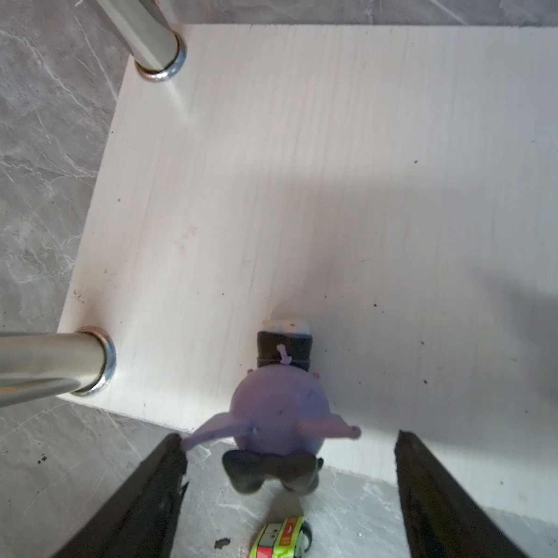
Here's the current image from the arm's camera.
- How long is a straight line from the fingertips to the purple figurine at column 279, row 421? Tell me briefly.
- I estimate 1.0 centimetres.
